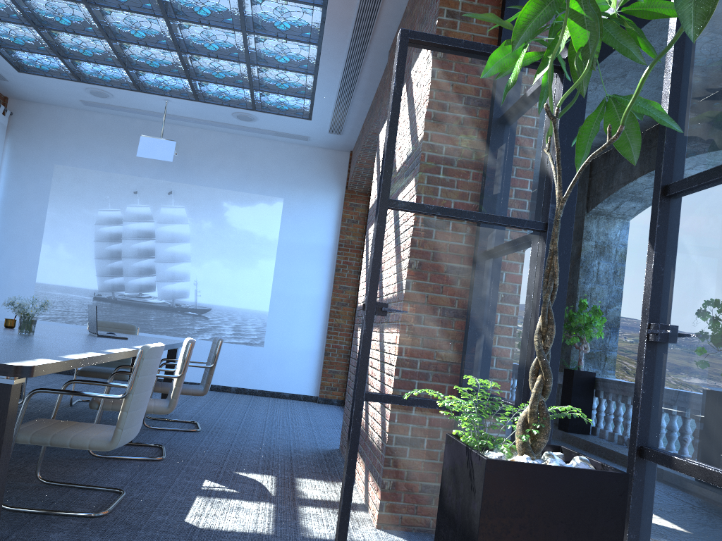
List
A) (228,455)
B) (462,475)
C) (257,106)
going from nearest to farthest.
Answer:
(462,475), (228,455), (257,106)

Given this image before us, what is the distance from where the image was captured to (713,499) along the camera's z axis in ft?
5.38

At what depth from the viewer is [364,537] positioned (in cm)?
262

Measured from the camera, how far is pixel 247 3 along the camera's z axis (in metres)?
5.75

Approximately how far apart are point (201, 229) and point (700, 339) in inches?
341

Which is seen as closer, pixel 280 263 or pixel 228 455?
pixel 228 455

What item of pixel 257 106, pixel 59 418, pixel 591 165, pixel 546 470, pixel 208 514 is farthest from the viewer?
pixel 591 165

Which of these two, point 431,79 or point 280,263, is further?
point 280,263

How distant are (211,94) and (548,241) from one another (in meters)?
6.57

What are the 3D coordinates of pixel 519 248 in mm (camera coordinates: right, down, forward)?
(706, -209, 2773)

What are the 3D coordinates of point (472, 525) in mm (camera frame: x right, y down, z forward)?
(240, 496, 1344)

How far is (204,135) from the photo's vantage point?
31.9 feet

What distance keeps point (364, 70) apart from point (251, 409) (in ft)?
14.3

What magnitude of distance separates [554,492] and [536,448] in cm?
17

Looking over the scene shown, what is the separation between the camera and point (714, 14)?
1908 mm

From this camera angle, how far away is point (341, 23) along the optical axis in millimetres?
5875

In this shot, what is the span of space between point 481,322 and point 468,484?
139cm

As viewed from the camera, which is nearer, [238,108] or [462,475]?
[462,475]

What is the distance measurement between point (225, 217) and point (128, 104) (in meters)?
2.09

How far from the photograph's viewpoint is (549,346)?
151 centimetres

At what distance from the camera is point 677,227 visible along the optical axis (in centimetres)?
195

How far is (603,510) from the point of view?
1343mm

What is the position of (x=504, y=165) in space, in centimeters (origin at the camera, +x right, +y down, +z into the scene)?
(64, -58, 278)
